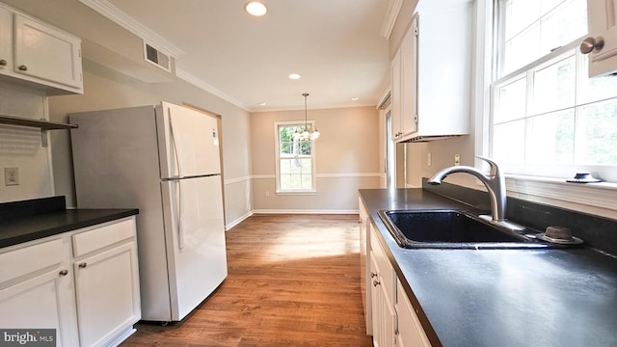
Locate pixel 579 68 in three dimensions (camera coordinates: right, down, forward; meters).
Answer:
(1.00, -0.39, 0.93)

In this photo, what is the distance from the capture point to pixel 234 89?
436 cm

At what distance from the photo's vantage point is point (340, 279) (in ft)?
8.65

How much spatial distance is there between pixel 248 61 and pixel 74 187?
220 cm

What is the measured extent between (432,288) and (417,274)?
78 mm

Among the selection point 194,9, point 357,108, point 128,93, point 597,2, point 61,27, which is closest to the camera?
point 597,2

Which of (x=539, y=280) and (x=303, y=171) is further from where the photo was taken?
(x=303, y=171)

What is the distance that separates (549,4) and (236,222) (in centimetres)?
501

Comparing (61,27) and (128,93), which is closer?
(61,27)

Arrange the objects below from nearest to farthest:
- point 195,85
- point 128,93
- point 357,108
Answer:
1. point 128,93
2. point 195,85
3. point 357,108

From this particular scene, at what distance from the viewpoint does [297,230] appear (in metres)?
4.50

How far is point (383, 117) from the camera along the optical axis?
524cm

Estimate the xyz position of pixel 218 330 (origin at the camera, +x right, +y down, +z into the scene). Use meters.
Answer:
(-0.68, 1.17, 1.90)

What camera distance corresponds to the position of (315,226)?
479cm

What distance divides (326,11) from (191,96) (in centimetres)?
240

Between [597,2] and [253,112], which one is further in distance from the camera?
[253,112]

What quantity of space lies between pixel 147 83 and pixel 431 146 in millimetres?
3103

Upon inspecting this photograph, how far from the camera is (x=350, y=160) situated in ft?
18.9

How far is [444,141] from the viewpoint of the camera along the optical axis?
1979 millimetres

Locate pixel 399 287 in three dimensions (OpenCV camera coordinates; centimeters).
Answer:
(28, 35, 78)

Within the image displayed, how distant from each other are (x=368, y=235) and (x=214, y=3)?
210 cm

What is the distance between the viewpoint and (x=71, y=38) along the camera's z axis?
1.69m

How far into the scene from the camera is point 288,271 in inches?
112
